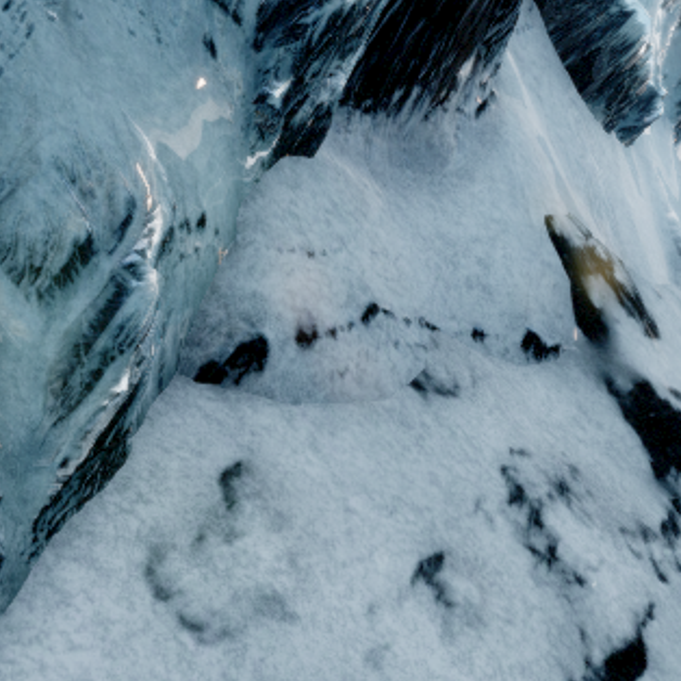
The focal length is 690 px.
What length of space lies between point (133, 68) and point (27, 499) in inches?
70.5

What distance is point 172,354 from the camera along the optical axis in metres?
3.76

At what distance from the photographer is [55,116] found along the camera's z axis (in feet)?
9.04

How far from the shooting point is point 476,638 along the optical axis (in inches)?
154

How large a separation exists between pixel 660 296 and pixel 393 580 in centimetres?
845

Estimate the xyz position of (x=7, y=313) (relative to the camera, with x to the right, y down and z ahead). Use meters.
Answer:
(-1.09, -0.11, 2.61)

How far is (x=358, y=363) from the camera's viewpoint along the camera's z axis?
15.2 ft

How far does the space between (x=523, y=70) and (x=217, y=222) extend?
6636mm

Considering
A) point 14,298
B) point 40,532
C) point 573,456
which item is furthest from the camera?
point 573,456

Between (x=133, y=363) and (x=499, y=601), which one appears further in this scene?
(x=499, y=601)

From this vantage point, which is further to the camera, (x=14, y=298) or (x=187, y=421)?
(x=187, y=421)

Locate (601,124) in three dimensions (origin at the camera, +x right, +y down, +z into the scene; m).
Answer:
(4.43, -3.67, 10.89)

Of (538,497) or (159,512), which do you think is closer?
(159,512)

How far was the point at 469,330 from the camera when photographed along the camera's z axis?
5.87 metres

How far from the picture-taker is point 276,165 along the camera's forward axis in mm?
4406

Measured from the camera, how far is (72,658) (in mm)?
2867

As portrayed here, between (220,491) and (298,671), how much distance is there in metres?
0.89

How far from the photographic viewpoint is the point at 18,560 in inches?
112

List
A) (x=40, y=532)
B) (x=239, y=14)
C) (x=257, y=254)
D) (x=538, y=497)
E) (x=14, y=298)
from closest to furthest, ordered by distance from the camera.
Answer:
1. (x=14, y=298)
2. (x=40, y=532)
3. (x=239, y=14)
4. (x=257, y=254)
5. (x=538, y=497)

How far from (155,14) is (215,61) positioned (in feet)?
1.30

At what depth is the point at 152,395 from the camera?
367cm

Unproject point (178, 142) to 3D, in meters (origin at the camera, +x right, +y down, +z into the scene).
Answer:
(-0.72, -0.94, 3.36)

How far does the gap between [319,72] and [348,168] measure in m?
1.15
